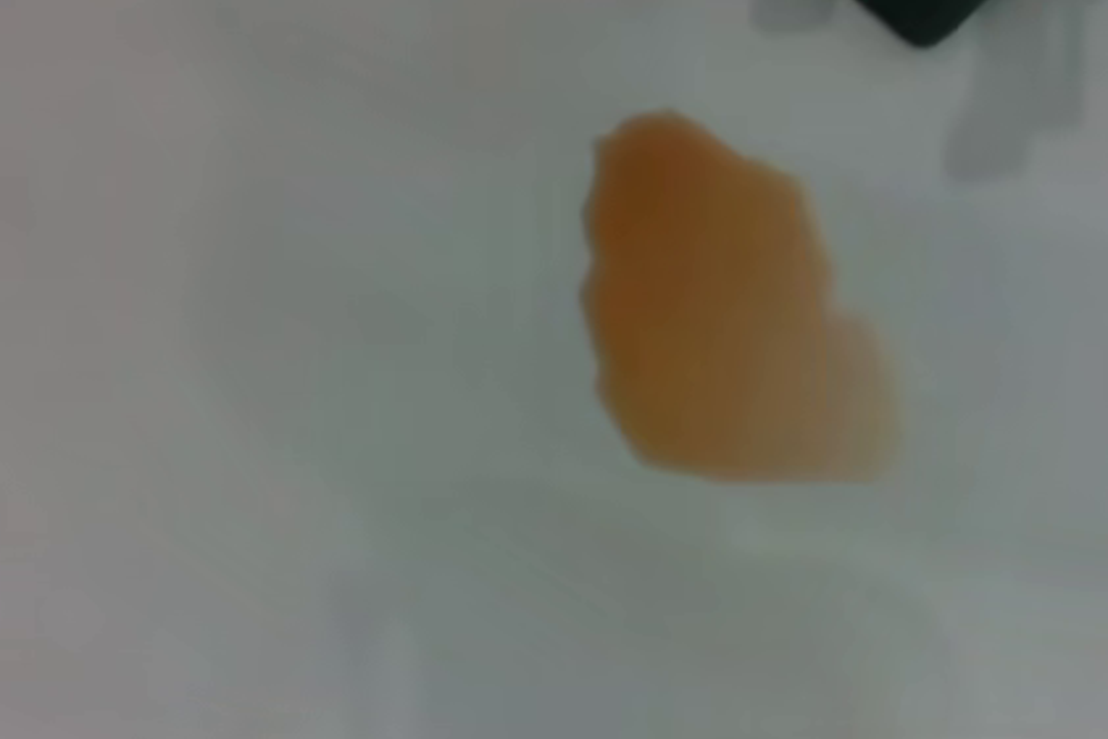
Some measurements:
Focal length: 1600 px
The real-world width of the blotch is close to 5.5 cm.
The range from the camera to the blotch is 34.1 cm.
